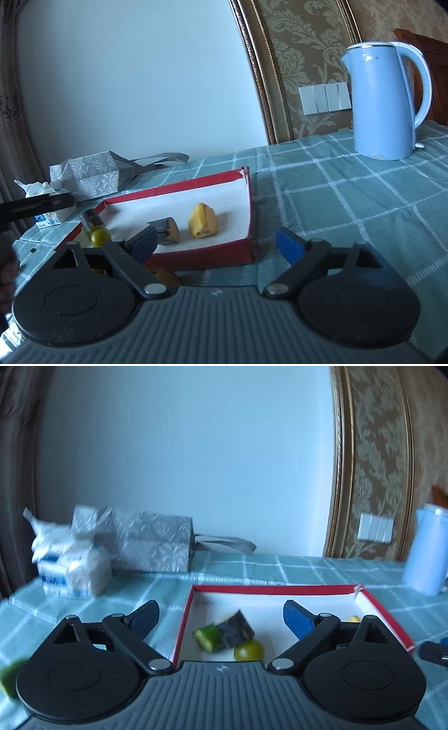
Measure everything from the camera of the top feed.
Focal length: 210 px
[request] Any idea how wide the yellow wedge seen at (202,220) is?
[reply] 39 millimeters
